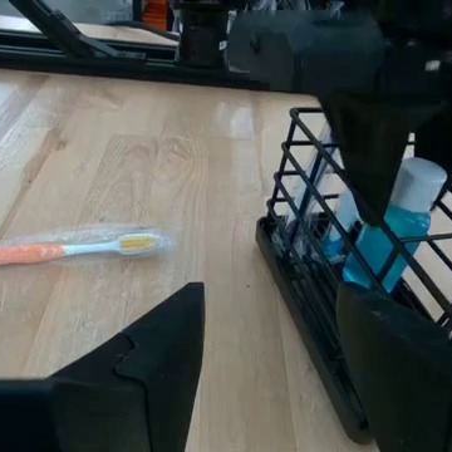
<question>how far ahead of the gripper tips is the wrapped orange toothbrush at (4,255) along its axis
(in inches) Number only.</question>
<answer>5.4</answer>
<question>How far should the hand move laterally to line up with the wrapped orange toothbrush at (4,255), in inches?</question>
<answer>left 6.1</answer>
